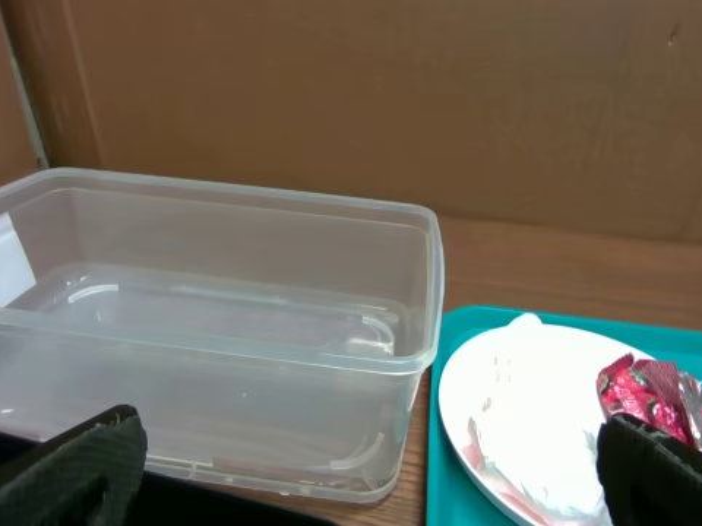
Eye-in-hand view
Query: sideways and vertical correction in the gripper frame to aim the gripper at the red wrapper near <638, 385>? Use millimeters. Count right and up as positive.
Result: (+173, -134)
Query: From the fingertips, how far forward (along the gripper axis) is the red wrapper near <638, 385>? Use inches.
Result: 6.8
